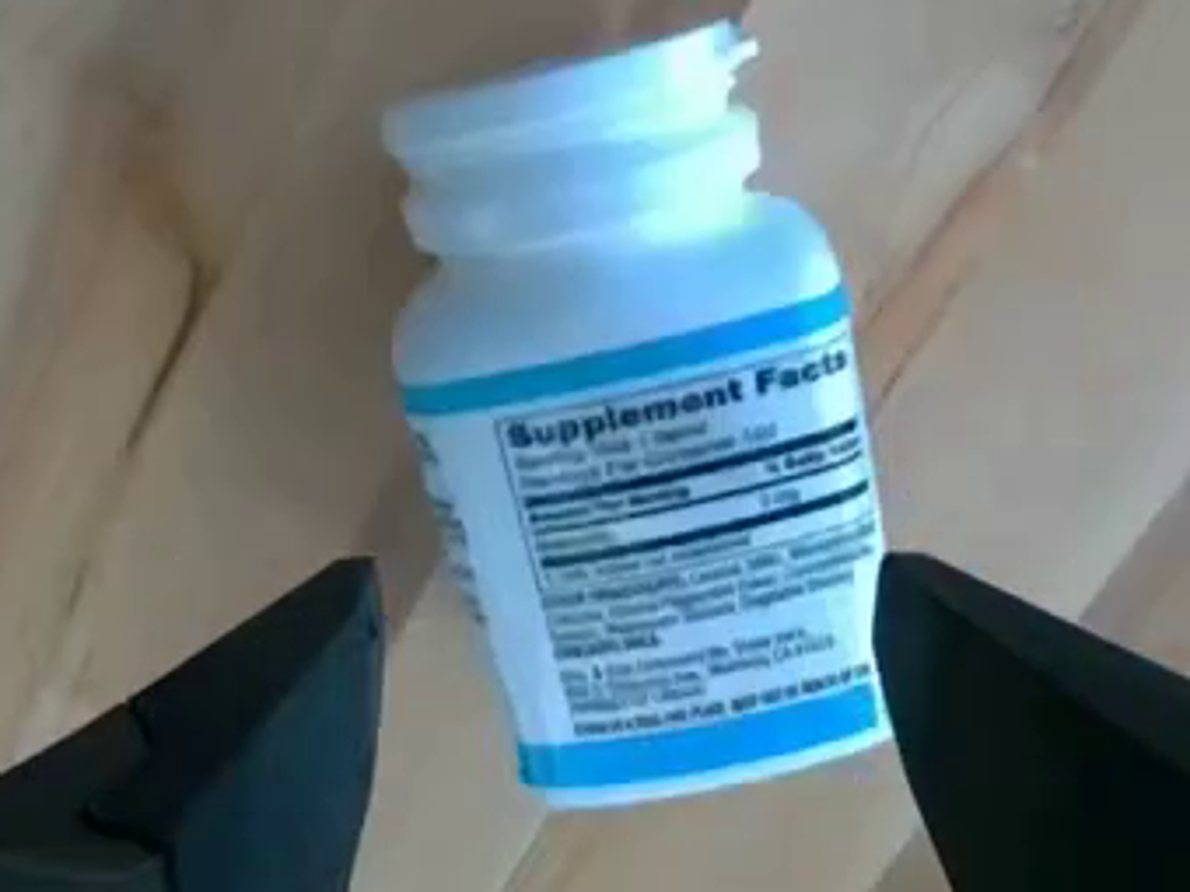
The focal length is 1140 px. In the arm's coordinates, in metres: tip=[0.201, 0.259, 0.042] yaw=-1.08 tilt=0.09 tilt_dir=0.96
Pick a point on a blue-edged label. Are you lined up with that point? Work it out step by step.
Blue-edged label: at (621, 442)
Where the gripper would land: (644, 551)
Offset right in the image ~ -0.003 m
Offset up in the image ~ 0.012 m
Image right, in the arm's axes = (cos(yaw), sin(yaw)) = (cos(-1.08), sin(-1.08)) = (0.471, -0.882)
Image up, in the arm's axes = (-sin(yaw), cos(yaw)) = (0.882, 0.471)
Move = offset right * image right + offset up * image up = -0.003 * (0.471, -0.882) + 0.012 * (0.882, 0.471) = (0.009, 0.008) m
New position = tip + move = (0.201, 0.259) + (0.009, 0.008) = (0.210, 0.267) m
Distance to move = sqrt(0.009**2 + 0.008**2) = 0.012 m
Lined up (within 0.02 m)? 0.012 < 0.02, so yes
